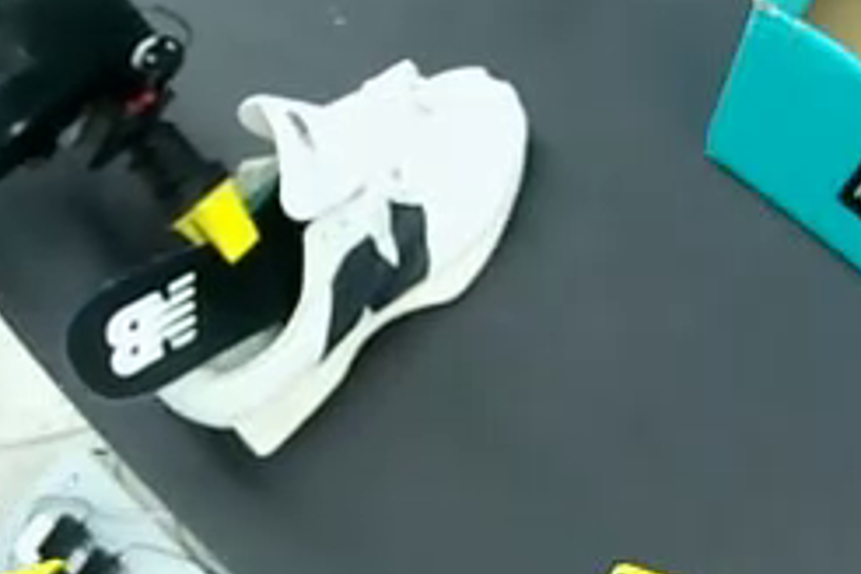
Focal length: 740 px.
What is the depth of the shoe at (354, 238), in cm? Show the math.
Real span ≈ 22.6 cm
Edges: (299, 429), (404, 65)
Apparent span = √((404 - 299)² + (429 - 65)²) = 379 px
Depth = focal length × real span / apparent span = 740 × 22.6 / 379 = 44.1 cm
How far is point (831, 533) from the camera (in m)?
0.37
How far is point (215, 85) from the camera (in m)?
0.56
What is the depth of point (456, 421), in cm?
44.2
